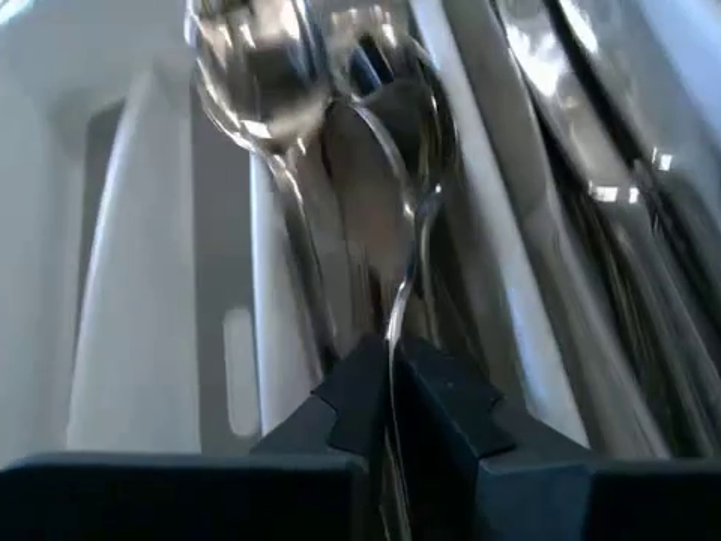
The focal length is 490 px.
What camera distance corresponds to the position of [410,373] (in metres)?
0.09

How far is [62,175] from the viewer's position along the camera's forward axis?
203 mm

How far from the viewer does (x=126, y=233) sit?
163 millimetres

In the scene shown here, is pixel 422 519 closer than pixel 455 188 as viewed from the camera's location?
Yes

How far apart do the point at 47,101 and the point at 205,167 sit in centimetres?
9.2

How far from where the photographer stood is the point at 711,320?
0.325 ft

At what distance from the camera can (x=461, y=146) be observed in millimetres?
121

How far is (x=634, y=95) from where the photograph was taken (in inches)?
4.71

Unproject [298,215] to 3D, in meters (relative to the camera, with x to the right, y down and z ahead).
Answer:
(-0.016, -0.014, 0.127)

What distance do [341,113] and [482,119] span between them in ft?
0.12

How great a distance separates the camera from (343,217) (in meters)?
0.13

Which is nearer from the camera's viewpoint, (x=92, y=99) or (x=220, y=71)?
(x=220, y=71)

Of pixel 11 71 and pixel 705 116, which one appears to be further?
pixel 11 71

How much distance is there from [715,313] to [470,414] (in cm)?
6.4

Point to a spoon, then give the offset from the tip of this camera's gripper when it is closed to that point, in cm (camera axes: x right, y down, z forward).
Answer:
(382, 179), offset (-0.2, -4.3, 1.5)

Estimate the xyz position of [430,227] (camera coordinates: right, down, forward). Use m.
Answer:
(0.017, -0.010, 0.120)

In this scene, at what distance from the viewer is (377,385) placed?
0.259 feet

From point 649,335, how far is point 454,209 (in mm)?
50
